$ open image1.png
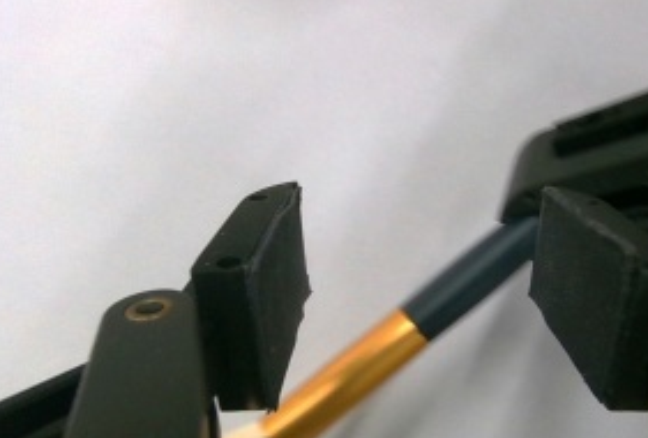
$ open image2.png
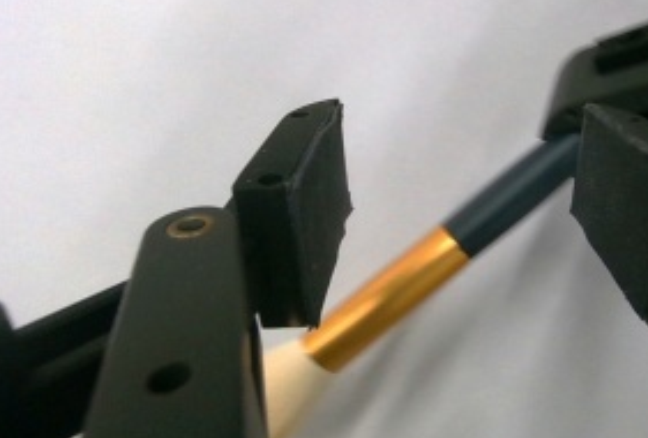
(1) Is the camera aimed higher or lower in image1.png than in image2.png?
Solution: higher
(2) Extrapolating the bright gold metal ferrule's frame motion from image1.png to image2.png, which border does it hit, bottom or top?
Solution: top
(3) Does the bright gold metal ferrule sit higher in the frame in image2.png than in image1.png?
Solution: yes
